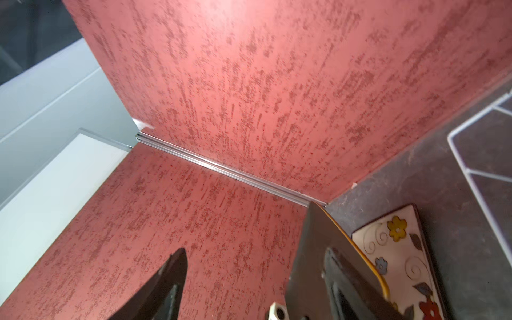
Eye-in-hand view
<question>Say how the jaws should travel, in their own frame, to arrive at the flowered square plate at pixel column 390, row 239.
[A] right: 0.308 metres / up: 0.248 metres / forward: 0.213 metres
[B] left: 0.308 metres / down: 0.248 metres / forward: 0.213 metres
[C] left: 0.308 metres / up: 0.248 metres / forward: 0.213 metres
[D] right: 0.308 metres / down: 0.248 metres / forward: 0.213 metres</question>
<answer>D</answer>
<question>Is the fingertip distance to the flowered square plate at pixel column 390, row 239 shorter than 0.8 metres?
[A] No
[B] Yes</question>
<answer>B</answer>
